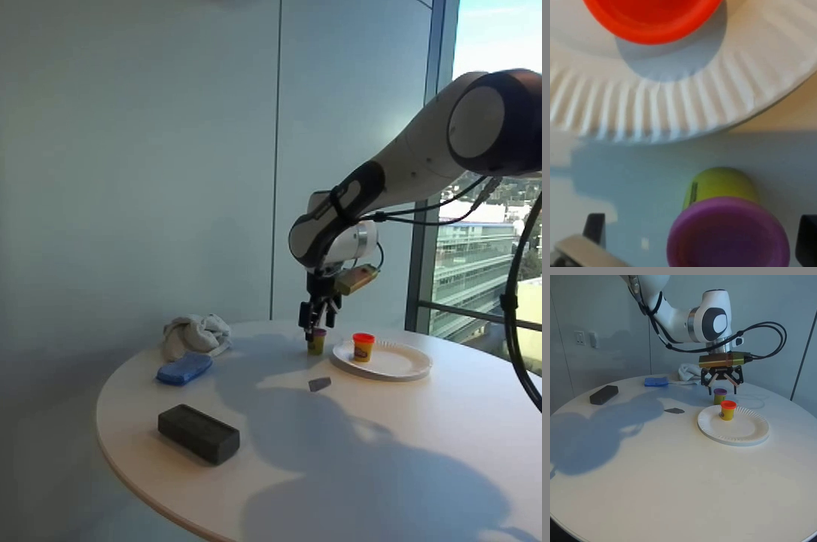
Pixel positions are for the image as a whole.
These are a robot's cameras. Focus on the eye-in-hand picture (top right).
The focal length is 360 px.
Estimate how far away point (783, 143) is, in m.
0.184
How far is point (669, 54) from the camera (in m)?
0.173
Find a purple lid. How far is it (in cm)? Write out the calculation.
Position in the image: (727, 249)
Edge pixels: (666, 249), (789, 249)
Size in the image = 789 - 666 = 123 px
Real size: about 5.1 cm
Distance from the camera = focal length * real size / size in the image = 360 * 5.1 / 123 = 14.9 cm
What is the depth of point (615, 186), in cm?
21.2
